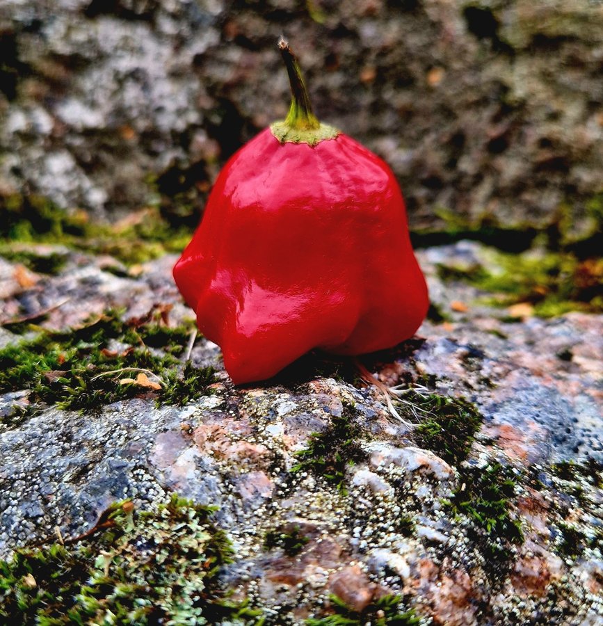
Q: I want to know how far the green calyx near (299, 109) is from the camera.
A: Somewhere near 179 mm.
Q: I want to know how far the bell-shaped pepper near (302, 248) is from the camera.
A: Somewhere near 176 mm.
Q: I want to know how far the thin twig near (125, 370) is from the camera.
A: Somewhere near 188 mm.
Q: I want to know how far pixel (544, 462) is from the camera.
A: Somewhere near 179 mm.
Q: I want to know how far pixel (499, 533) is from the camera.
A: Somewhere near 163 mm.
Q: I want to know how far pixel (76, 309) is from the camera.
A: Somewhere near 222 mm.
